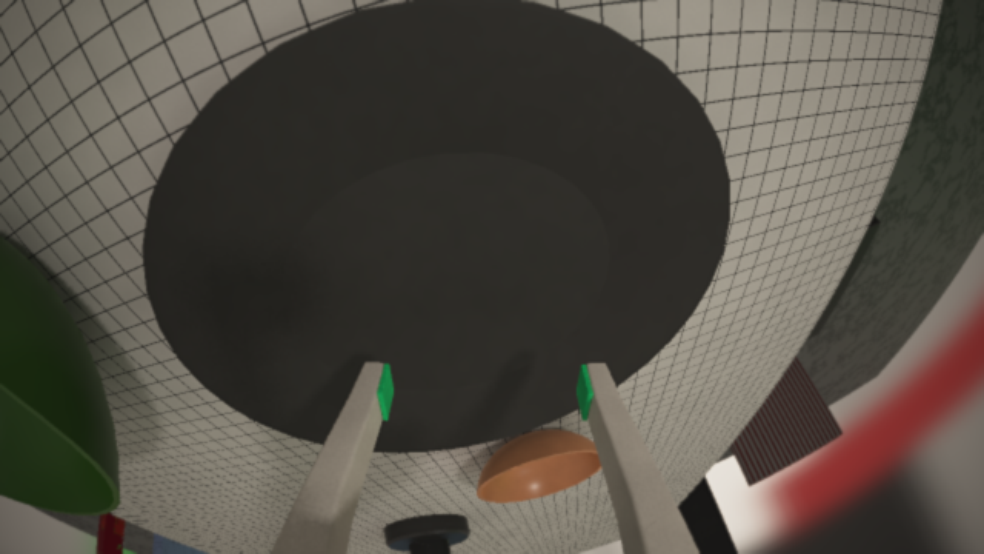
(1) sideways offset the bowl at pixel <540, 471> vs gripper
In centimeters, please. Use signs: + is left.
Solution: -4.1
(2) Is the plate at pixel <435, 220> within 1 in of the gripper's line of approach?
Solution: no
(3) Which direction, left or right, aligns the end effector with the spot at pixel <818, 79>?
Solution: right
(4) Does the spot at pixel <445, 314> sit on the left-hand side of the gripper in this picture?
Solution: yes
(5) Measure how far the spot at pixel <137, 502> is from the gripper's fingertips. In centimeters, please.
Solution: 38.6
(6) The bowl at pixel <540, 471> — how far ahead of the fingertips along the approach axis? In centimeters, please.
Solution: 8.0
